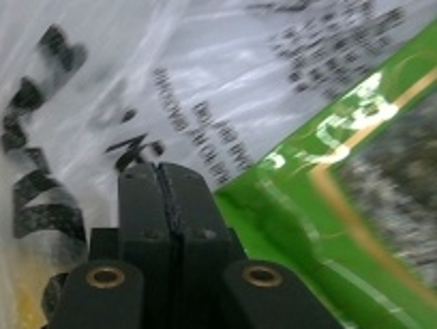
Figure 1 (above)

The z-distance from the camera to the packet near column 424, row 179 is 0.108 metres.
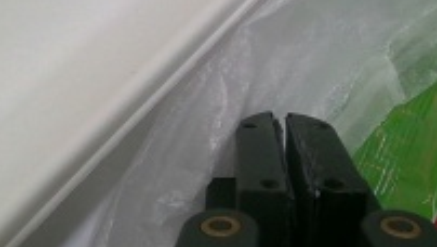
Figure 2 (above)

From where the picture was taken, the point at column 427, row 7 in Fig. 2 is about 0.124 metres away.
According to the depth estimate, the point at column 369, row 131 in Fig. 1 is 0.112 metres from the camera.
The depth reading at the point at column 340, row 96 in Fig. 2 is 0.106 metres.
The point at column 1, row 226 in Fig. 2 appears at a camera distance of 0.093 metres.
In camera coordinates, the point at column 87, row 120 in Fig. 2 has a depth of 0.104 metres.
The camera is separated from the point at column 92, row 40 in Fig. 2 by 0.110 metres.
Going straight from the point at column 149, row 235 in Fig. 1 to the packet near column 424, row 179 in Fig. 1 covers 0.063 metres.
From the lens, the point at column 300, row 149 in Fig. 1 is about 0.112 metres away.
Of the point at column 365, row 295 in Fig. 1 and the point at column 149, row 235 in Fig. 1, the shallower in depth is the point at column 149, row 235 in Fig. 1.
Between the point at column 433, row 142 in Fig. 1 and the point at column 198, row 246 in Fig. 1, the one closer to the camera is the point at column 198, row 246 in Fig. 1.
